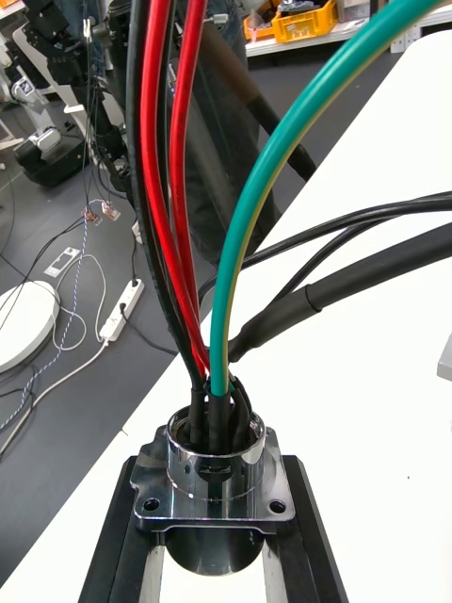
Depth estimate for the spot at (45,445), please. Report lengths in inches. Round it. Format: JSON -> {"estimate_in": 49}
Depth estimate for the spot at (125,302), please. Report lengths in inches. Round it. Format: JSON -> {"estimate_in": 63}
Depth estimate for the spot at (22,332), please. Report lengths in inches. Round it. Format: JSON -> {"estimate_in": 65}
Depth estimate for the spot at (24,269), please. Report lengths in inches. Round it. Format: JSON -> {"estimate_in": 80}
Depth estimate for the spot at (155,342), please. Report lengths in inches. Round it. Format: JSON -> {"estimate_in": 56}
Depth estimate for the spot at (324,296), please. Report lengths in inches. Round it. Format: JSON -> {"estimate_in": 3}
